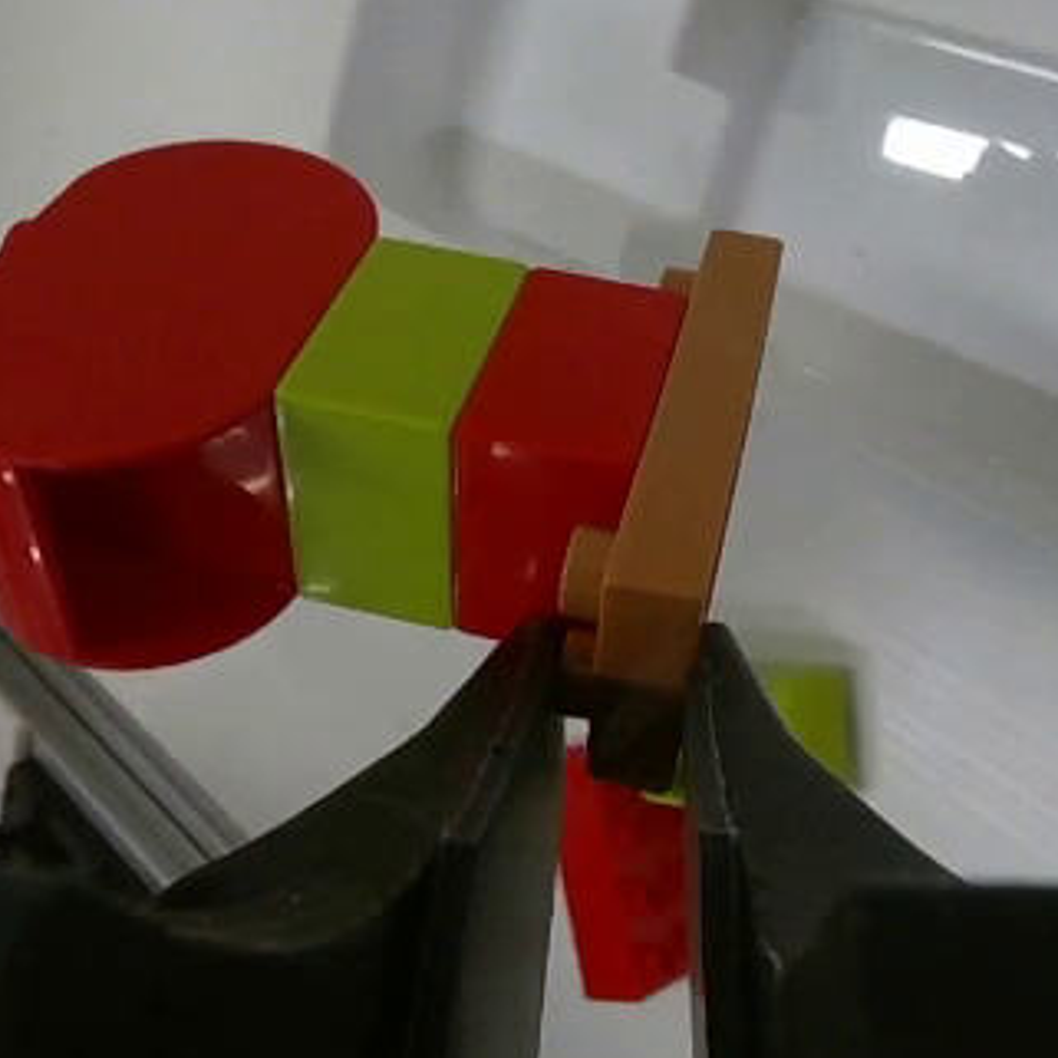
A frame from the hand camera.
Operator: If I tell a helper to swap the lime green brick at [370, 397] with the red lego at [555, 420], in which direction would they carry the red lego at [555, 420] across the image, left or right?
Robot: Left.
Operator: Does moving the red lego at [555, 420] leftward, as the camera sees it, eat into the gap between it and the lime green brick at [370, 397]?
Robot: Yes.
